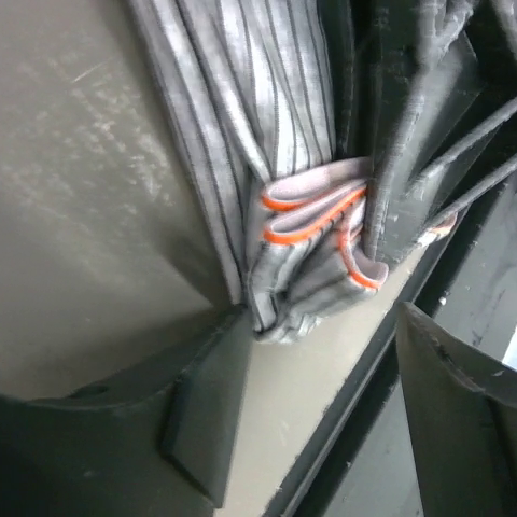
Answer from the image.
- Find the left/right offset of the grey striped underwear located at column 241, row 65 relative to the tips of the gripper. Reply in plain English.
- 2.3 cm to the left, approximately.
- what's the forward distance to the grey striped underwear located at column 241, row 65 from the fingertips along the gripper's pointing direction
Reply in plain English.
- That'd be 3.5 cm.
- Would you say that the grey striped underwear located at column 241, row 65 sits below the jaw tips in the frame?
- No.
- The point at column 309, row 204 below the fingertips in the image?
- No.
